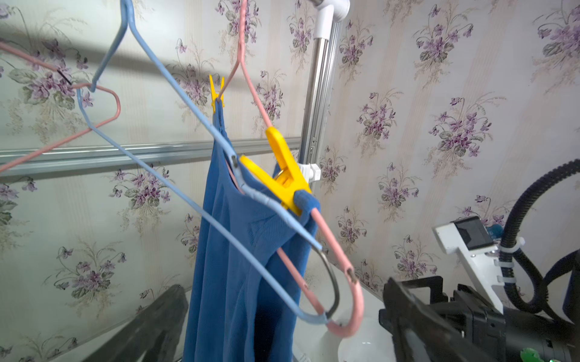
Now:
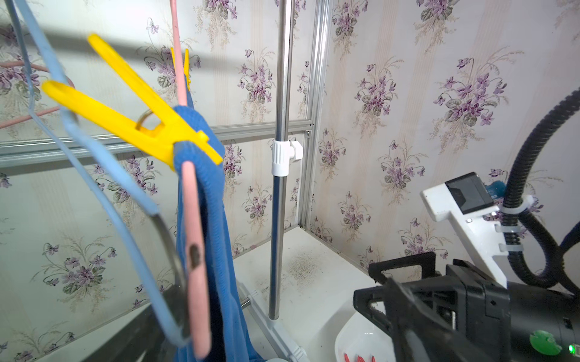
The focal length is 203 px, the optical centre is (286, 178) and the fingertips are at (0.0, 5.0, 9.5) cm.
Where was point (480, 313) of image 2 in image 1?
[483, 333]
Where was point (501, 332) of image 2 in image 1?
[498, 348]
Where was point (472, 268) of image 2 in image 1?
[475, 293]
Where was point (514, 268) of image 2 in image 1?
[509, 296]
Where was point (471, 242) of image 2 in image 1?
[474, 273]
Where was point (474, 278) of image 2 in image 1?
[478, 304]
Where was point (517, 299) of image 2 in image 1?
[511, 323]
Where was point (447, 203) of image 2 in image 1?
[456, 240]
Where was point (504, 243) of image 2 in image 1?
[501, 275]
